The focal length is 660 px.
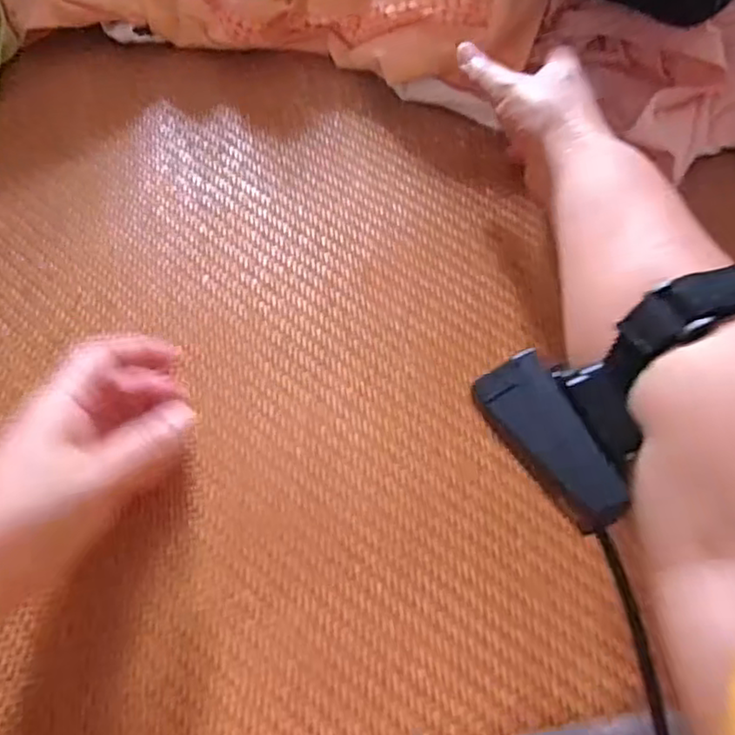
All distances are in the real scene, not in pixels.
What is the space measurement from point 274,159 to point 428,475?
235 millimetres

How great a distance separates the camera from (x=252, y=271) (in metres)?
0.402

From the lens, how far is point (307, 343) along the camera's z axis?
388 mm

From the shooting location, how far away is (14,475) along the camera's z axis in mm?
247

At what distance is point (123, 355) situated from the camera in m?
0.313

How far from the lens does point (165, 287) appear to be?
390 millimetres

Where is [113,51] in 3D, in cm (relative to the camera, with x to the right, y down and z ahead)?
(-19.6, -24.4, 46.9)

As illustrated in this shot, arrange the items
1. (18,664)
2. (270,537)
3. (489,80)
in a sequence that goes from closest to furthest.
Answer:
(18,664) → (270,537) → (489,80)

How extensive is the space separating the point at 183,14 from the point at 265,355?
0.924 ft

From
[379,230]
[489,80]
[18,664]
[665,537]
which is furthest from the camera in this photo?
[379,230]

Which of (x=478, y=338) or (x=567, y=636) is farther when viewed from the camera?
(x=478, y=338)

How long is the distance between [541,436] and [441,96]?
0.987 feet

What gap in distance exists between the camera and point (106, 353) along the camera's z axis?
0.304 meters

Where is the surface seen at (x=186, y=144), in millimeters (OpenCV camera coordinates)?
(-126, -156, 437)

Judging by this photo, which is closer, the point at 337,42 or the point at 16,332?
the point at 16,332

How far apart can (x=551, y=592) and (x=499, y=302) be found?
0.162 metres

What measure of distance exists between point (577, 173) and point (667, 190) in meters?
0.042

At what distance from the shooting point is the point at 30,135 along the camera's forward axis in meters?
0.426

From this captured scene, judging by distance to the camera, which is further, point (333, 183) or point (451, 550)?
point (333, 183)

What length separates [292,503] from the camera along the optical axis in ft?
1.160

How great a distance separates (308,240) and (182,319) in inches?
3.79

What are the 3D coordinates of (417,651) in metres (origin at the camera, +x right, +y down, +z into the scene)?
(0.021, 0.130, 0.335)

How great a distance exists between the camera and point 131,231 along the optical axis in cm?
40.1
